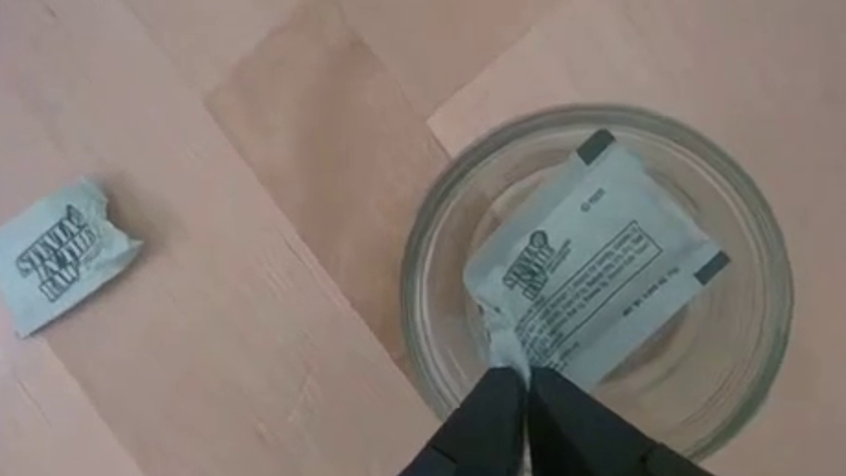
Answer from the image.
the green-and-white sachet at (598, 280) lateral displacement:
right 1.4 cm
